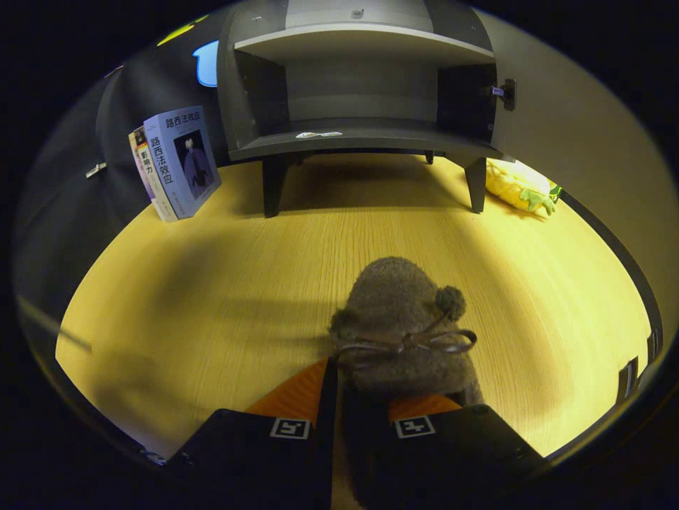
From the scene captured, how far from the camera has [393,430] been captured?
0.06 meters

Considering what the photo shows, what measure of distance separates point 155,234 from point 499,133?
593 millimetres

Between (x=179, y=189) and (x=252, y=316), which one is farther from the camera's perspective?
(x=179, y=189)

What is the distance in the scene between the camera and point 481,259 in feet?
0.79

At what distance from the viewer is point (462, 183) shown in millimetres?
417

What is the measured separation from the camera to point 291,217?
1.084 feet

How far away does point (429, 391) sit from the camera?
0.09m

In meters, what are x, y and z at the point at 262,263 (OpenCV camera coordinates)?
(-0.089, 0.010, 0.257)

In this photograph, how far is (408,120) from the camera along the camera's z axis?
1.391 ft

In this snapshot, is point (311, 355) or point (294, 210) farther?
point (294, 210)

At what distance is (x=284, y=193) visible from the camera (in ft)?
1.31

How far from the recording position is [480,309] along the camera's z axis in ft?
0.61

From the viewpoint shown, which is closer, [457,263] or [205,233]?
[457,263]

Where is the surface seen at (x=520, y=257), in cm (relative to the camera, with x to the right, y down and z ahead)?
(23.7, 0.1, 23.9)

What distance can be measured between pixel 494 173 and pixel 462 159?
0.11m

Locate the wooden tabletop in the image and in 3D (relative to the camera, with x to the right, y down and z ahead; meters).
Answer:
[213, 297], at (-0.136, 0.051, 0.219)

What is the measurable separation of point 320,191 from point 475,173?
0.843 ft

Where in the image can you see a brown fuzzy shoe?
(400, 319)

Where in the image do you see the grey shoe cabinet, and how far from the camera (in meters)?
(358,138), 0.242 meters

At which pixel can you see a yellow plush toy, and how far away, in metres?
(520, 188), 0.297 metres
